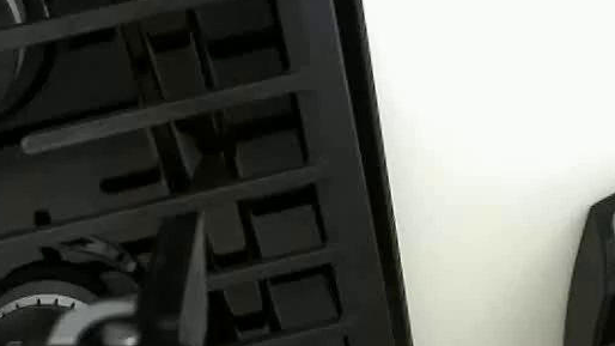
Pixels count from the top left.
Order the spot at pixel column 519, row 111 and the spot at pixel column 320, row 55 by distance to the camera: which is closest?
Pretty sure it's the spot at pixel column 320, row 55.
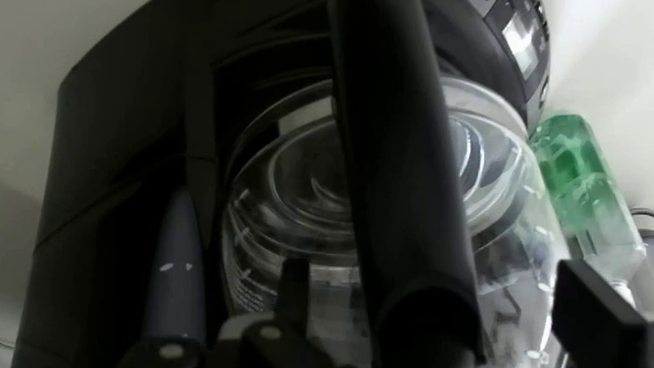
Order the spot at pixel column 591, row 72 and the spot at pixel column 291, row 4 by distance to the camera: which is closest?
Pretty sure it's the spot at pixel column 291, row 4.
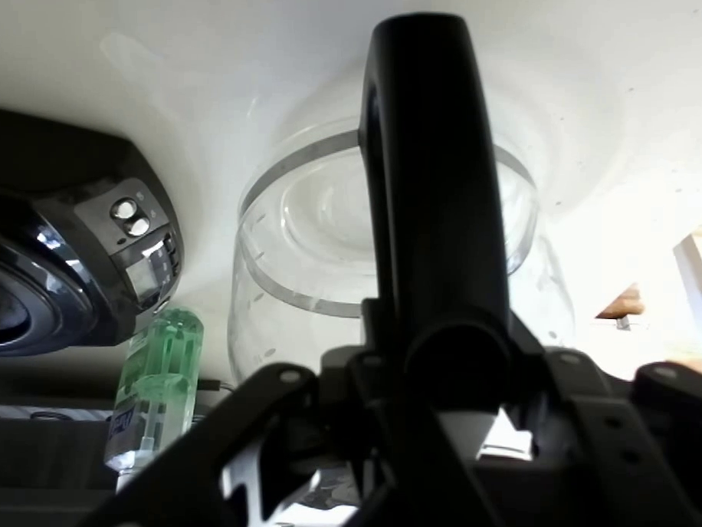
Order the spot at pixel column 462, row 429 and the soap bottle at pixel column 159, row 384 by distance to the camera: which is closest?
Pretty sure it's the spot at pixel column 462, row 429.
